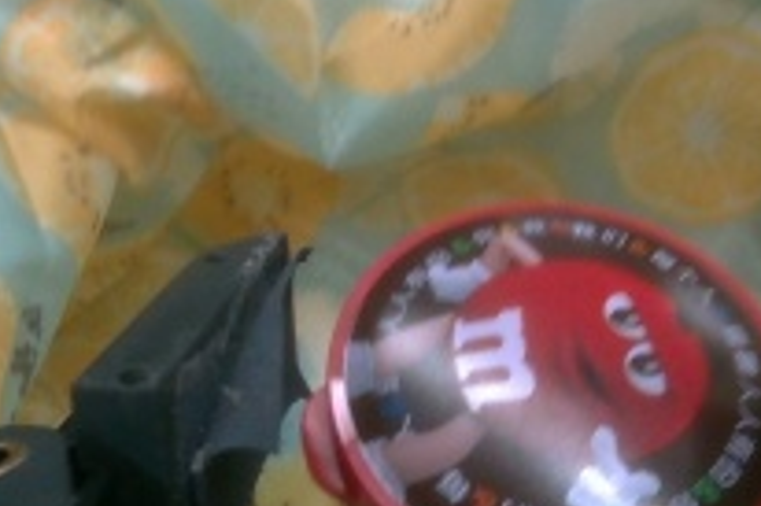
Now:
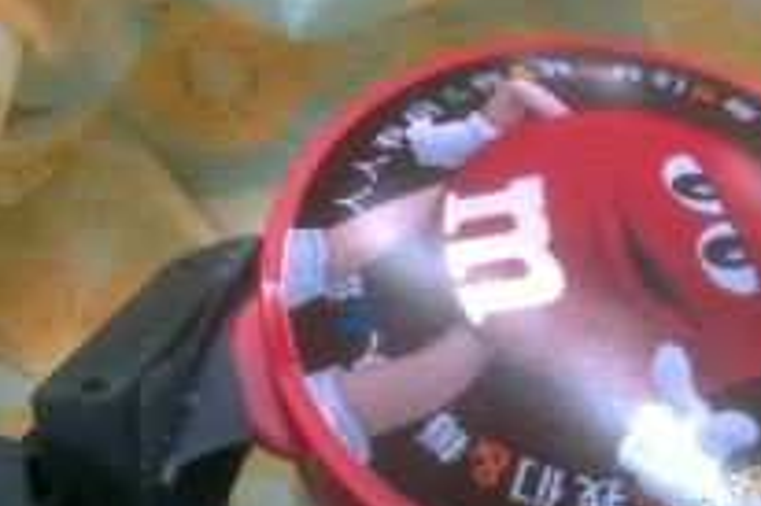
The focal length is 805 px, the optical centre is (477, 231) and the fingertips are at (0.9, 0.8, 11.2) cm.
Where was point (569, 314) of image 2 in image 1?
[537, 406]
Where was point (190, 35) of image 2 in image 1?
[233, 160]
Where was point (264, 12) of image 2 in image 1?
[307, 147]
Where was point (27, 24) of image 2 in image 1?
[126, 157]
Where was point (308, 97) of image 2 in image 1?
[332, 214]
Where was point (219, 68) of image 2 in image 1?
[256, 187]
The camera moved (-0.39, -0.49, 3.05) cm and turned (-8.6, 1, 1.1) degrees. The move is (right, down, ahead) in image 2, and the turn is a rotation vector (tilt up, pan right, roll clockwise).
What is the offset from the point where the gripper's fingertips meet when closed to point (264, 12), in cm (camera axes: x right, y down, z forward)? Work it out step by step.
Match in image 1: (307, 147)
Lens distortion: small
With the camera's turn undone = (307, 147) rotated by (8.6, -1, -1.1) degrees = (285, 25)
Parallax in x = 285 - 264 = 21 px
Pixels from centre = 285 - 477 = -192 px
Depth = (focal length * move right - pixels from centre * move ahead) / parallax = (805 * (-0.39) - (-192) * 3.05) / 21 = (-313.95 - (-585.6)) / 21 = 271.65 / 21 = 12.9 cm
Right of the camera = (x - centre x) * depth / focal length = (264 - 477) * 12.9 / 805 = -3.4 cm
Down from the camera = (y - centre y) * depth / focal length = (12 - 231) * 12.9 / 805 = -3.5 cm
From the fingertips = (right, down, depth) - fingertips = (-3.4, -3.5, 12.9) - (0.9, 0.8, 11.2) = (-4.3, -4.3, 1.7) cm
Between the fingers? no
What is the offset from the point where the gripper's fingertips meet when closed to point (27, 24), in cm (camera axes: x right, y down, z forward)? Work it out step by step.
Match in image 1: (126, 157)
Lens distortion: small
With the camera's turn undone = (126, 157) rotated by (8.6, -1, -1.1) degrees = (97, 39)
Parallax in x = 97 - 27 = 70 px
Pixels from centre = 97 - 477 = -380 px
Depth = (focal length * move right - pixels from centre * move ahead) / parallax = (805 * (-0.39) - (-380) * 3.05) / 70 = (-313.95 - (-1159)) / 70 = 845.05 / 70 = 12.1 cm
Right of the camera = (x - centre x) * depth / focal length = (27 - 477) * 12.1 / 805 = -6.8 cm
Down from the camera = (y - centre y) * depth / focal length = (24 - 231) * 12.1 / 805 = -3.1 cm
From the fingertips = (right, down, depth) - fingertips = (-6.8, -3.1, 12.1) - (0.9, 0.8, 11.2) = (-7.7, -3.9, 0.9) cm
Between the fingers? no
